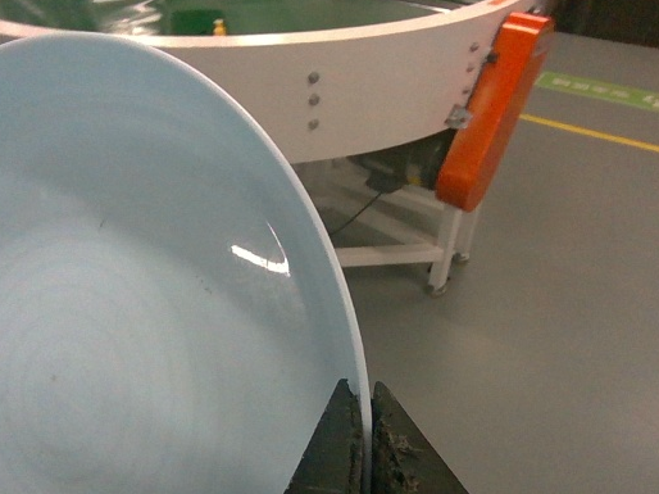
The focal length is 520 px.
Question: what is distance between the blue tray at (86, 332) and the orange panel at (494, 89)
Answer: My estimate is 119.6 centimeters.

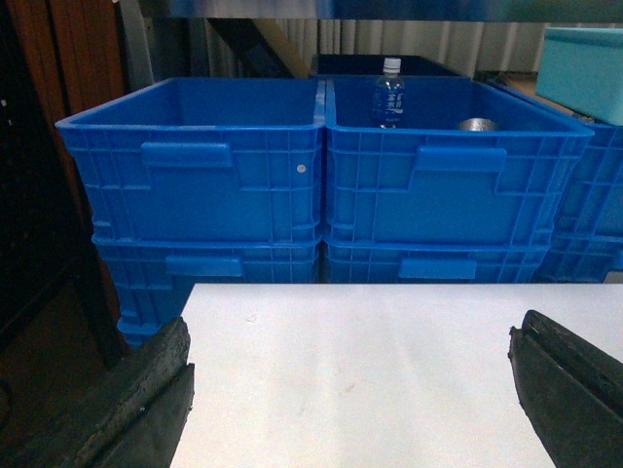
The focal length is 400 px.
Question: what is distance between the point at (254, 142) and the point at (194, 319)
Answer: My estimate is 22.3 centimeters.

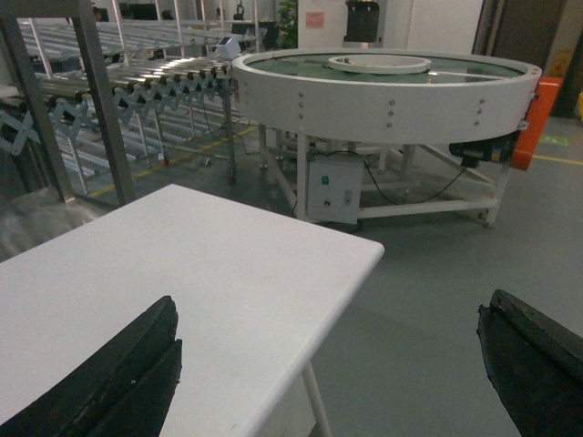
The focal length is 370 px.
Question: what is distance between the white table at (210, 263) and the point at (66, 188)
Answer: My estimate is 112.7 centimeters.

